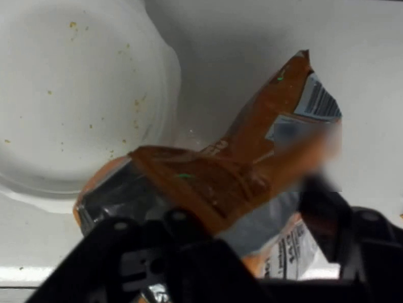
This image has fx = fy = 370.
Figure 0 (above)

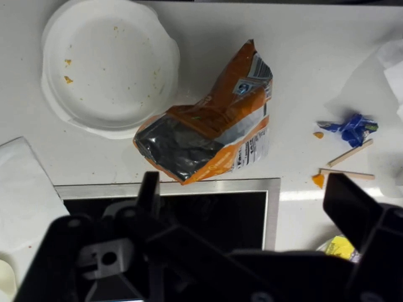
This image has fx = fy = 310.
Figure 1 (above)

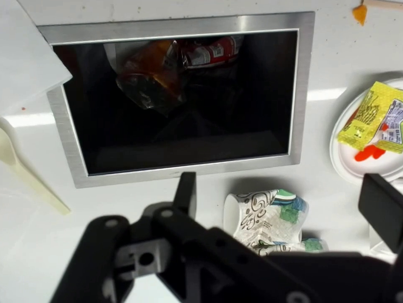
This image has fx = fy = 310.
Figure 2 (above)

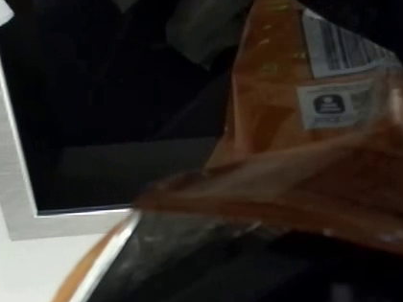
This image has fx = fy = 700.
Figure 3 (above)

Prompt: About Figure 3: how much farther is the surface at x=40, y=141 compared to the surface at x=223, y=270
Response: About 0.297 m further away.

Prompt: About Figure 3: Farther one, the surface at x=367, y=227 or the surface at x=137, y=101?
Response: The surface at x=137, y=101 is more distant.

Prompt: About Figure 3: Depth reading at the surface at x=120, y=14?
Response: The camera is 0.373 m from the surface at x=120, y=14.

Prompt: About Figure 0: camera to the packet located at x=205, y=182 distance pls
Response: I'd say 0.156 m.

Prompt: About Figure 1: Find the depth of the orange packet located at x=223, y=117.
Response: About 0.240 m from the camera.

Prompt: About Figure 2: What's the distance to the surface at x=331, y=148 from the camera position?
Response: The depth is 0.385 m.

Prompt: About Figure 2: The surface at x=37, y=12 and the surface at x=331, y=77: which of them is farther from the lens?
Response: The surface at x=331, y=77 is further.

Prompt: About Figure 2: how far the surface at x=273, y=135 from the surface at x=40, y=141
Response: Roughly 0.275 m.

